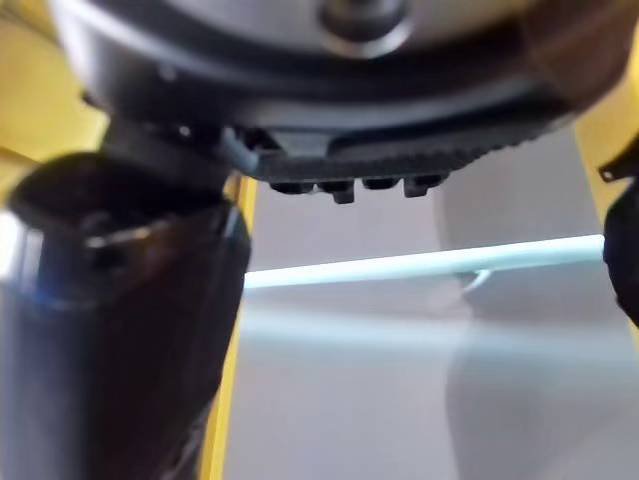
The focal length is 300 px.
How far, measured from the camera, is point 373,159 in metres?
0.066

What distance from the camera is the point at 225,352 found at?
0.236 ft

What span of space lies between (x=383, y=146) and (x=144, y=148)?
0.151 feet

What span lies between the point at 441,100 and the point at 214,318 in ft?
0.197

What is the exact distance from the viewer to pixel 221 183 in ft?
0.207

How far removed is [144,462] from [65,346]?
33 mm

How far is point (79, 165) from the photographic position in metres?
0.050

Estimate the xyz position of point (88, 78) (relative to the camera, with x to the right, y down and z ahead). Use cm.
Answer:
(-4.0, -2.8, 5.0)

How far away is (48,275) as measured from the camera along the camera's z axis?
0.042 metres

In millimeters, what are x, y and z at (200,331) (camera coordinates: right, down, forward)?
(-26, 18, 62)

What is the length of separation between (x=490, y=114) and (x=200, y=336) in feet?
0.225

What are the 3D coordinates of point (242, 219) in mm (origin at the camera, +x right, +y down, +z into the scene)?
(-19, -6, 67)

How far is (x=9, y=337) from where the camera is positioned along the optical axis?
43mm

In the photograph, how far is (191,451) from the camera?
76mm

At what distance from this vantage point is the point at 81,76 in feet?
0.162

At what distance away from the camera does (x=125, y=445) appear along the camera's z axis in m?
0.056

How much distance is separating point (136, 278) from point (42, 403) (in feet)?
0.081
